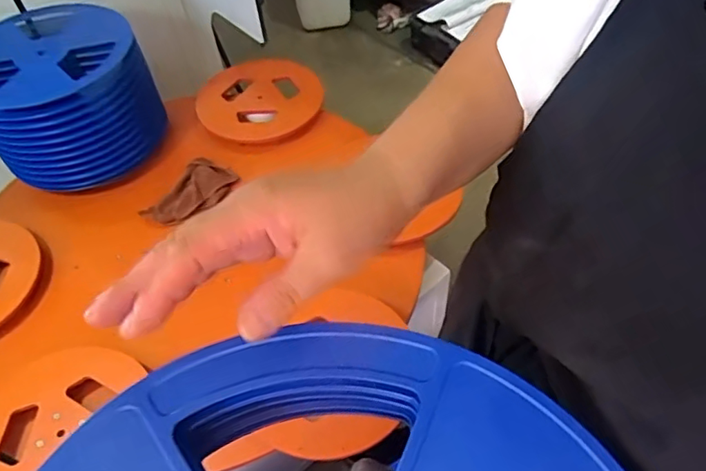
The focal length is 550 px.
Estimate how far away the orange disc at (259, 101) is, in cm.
119.6
